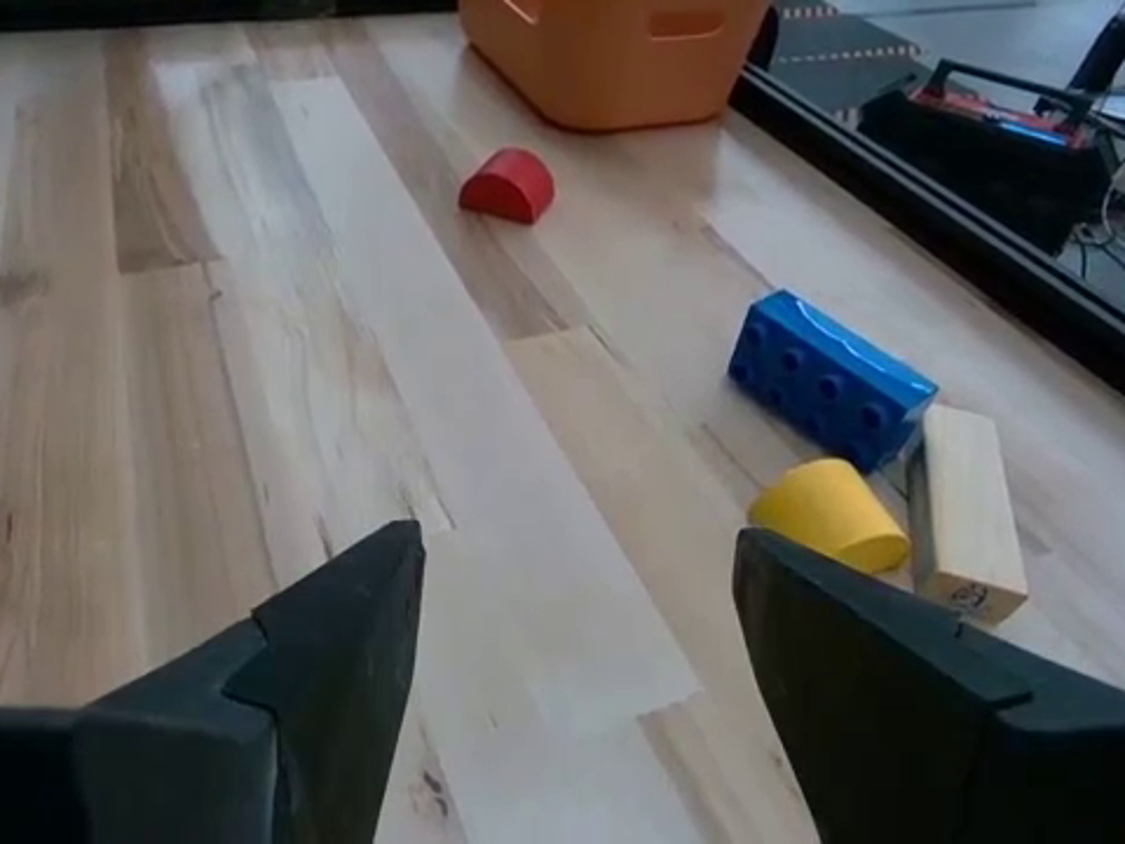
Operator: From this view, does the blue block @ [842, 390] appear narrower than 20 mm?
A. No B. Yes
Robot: A
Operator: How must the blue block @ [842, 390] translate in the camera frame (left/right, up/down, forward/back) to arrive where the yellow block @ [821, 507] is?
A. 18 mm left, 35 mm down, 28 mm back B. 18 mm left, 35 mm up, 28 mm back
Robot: A
